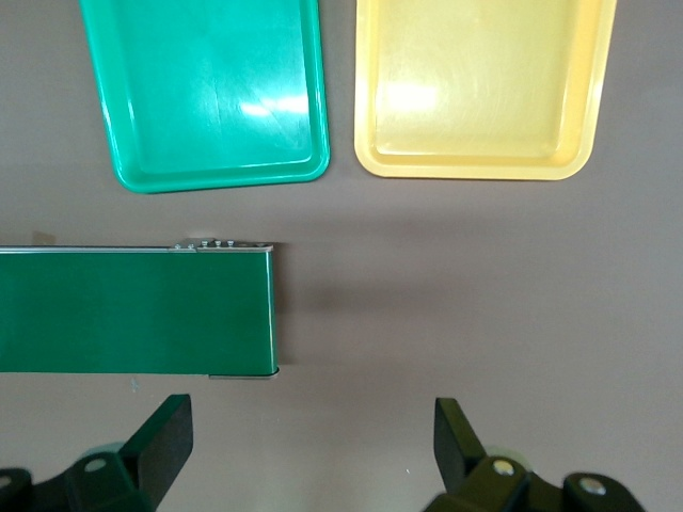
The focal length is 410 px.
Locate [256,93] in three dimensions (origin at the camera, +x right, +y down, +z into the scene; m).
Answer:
(-0.101, -0.190, 0.476)

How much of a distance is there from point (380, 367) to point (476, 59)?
39.8 centimetres

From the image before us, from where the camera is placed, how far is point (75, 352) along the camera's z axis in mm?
485

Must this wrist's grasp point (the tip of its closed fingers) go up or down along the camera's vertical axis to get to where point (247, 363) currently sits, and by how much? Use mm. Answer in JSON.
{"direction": "down", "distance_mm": 65}

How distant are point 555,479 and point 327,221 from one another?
50.2cm

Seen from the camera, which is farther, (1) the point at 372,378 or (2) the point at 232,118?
(1) the point at 372,378

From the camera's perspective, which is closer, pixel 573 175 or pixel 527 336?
pixel 573 175

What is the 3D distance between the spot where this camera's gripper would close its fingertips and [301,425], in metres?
0.46

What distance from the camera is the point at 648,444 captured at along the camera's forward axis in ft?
1.90

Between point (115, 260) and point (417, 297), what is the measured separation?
1.184 feet

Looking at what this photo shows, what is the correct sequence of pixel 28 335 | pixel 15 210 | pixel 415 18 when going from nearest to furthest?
pixel 415 18, pixel 28 335, pixel 15 210

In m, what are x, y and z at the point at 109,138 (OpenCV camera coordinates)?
(-0.269, -0.137, 0.470)

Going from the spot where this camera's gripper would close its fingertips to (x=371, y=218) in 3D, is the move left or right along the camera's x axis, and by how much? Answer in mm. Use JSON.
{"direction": "right", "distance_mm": 45}

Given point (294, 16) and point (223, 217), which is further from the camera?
point (223, 217)

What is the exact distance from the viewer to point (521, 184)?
49.5 cm

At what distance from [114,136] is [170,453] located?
447 millimetres

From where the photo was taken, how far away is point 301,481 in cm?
61.0

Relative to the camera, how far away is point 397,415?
0.58 meters

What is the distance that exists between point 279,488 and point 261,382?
0.18 m

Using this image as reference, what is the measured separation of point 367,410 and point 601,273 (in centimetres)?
35.6

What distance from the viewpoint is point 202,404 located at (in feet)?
1.91

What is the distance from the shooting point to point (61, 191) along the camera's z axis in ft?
1.68

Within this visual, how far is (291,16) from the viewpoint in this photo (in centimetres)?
45.5

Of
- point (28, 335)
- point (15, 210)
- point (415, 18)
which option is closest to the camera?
point (415, 18)

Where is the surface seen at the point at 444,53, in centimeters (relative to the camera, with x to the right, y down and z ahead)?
(11.2, -22.8, 45.9)

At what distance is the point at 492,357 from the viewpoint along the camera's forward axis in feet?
1.81

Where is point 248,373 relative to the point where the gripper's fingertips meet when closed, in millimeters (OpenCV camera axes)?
(-103, 78, 325)
